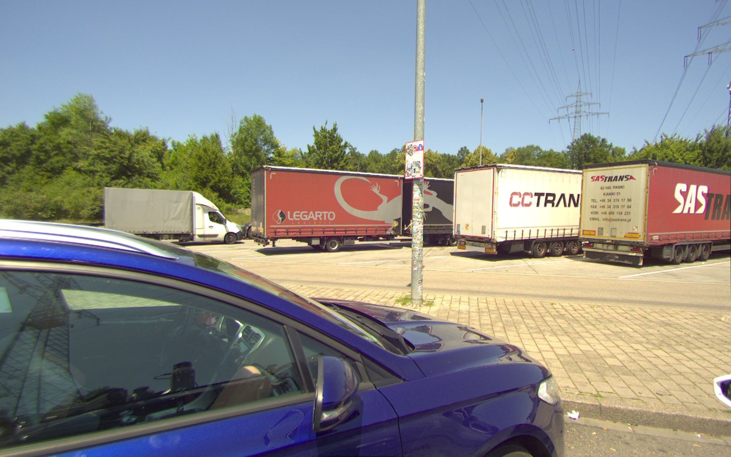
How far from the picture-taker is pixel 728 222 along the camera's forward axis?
18449 mm

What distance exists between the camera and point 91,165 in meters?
35.5

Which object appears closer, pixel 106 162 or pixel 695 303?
pixel 695 303

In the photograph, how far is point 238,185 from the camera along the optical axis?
1631 inches

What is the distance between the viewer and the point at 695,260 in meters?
16.0

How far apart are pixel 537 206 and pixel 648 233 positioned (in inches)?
169

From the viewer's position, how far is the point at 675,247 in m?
16.0

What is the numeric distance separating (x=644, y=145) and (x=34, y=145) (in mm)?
64251

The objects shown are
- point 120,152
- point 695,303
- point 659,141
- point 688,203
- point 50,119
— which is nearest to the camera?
point 695,303

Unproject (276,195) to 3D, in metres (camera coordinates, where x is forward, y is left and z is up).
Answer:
(17.54, 4.31, 1.61)

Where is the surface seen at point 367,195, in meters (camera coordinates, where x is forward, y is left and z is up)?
(20.03, 0.07, 1.83)

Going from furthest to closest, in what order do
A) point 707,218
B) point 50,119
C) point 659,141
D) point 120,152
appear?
point 50,119 → point 659,141 → point 120,152 → point 707,218

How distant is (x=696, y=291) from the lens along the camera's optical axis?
29.9 feet

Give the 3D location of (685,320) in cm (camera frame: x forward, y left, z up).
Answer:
(564, -478, -129)

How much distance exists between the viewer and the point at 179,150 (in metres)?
42.7

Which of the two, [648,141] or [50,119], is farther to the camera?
[50,119]

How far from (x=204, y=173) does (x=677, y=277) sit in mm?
36462

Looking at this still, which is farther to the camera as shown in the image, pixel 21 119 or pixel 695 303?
pixel 21 119

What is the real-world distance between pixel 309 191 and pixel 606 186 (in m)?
13.0

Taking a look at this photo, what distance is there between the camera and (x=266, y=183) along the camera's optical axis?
17289mm

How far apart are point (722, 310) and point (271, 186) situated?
15.6m

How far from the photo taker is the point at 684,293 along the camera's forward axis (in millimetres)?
8738

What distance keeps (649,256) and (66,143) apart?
5412 cm
